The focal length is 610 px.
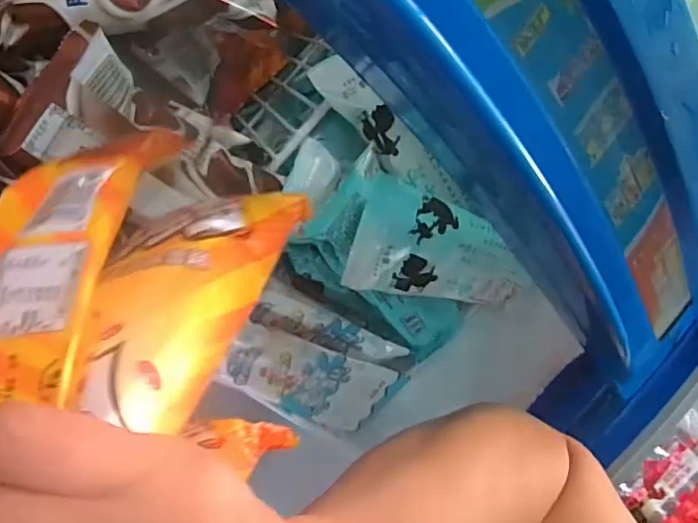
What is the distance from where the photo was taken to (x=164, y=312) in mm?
145

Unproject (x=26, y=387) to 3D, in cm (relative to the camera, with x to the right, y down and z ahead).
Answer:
(-7.4, 3.1, 12.7)

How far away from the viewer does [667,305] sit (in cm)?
35.5

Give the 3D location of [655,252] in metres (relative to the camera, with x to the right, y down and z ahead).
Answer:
(0.175, -0.002, 0.313)

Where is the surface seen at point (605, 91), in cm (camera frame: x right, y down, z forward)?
(11.2, -6.7, 23.6)

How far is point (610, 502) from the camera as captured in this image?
258 mm

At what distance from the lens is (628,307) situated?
32.8 cm

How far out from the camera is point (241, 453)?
164 mm

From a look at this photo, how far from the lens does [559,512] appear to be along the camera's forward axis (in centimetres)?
24.9

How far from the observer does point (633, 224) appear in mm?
286

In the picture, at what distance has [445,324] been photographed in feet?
1.555

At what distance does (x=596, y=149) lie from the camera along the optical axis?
0.248m
